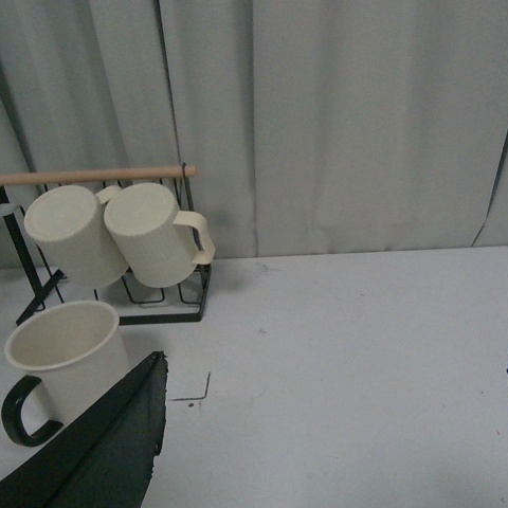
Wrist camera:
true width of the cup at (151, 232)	0.087 meters
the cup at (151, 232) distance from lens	0.423 meters
